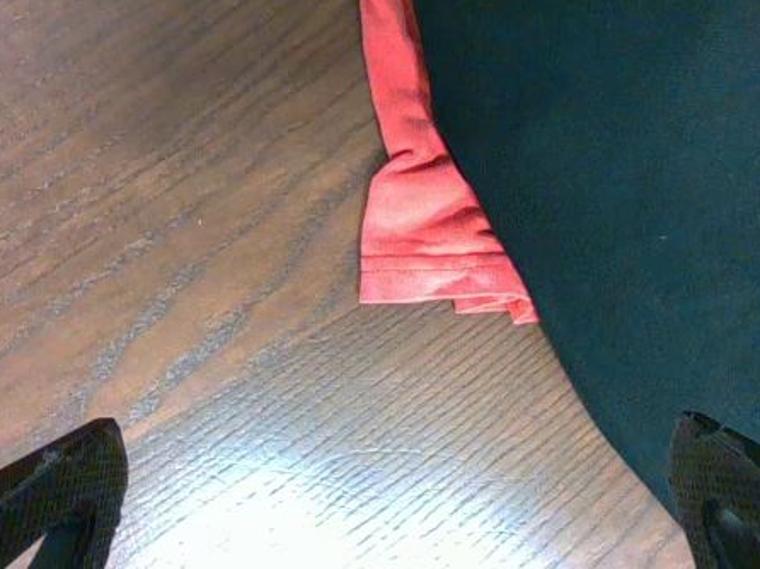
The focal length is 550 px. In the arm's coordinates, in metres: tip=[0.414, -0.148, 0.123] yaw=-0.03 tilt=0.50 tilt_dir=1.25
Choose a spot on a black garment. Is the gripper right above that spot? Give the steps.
Black garment: pixel (690, 97)
Spot straight below the gripper: (344, 361)
Gap right in the image ≈ 0.149 m
Gap up in the image ≈ 0.113 m
Image right, in the arm's axes = (cos(yaw), sin(yaw)) = (cos(-0.03), sin(-0.03)) = (1.000, -0.030)
Image up, in the arm's axes = (-sin(yaw), cos(yaw)) = (0.030, 1.000)
Move = gap right * image right + gap up * image up = 0.149 * (1.000, -0.030) + 0.113 * (0.030, 1.000) = (0.152, 0.109) m
Goal = tip + move = (0.414, -0.148) + (0.152, 0.109) = (0.566, -0.039) m
Distance to move = sqrt(0.152^2 + 0.109^2) = 0.187 m
Lined up (within 0.02 m)? 0.187 >= 0.02, so no
